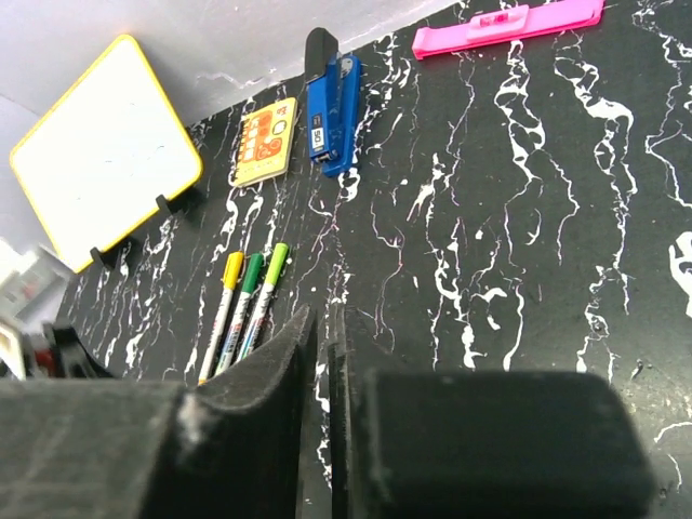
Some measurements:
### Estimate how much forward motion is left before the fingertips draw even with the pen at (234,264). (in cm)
20.8 cm

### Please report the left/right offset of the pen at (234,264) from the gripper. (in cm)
10.8 cm left

